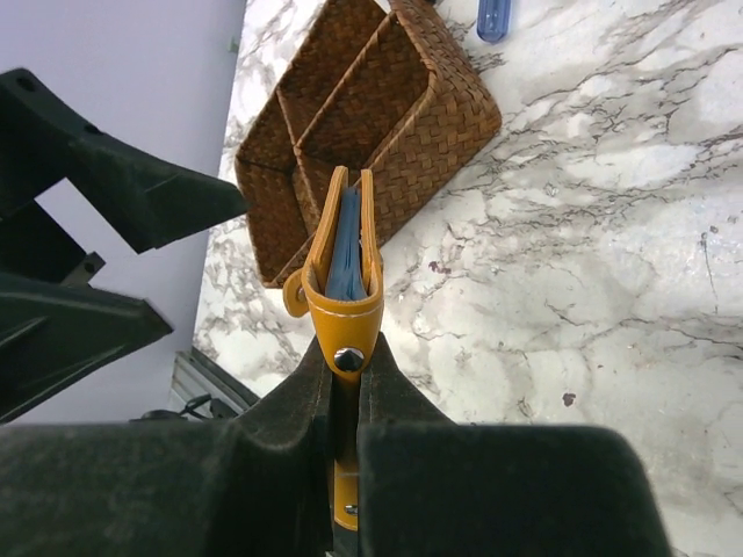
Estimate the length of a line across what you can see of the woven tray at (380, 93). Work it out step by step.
Actual size ≈ 27.1 cm
Edge pixels: (249, 226), (447, 33)
Size in pixels = √((447 - 249)² + (226 - 33)²) = 277 px
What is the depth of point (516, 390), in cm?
32.1
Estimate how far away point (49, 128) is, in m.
0.207
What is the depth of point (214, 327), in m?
0.722
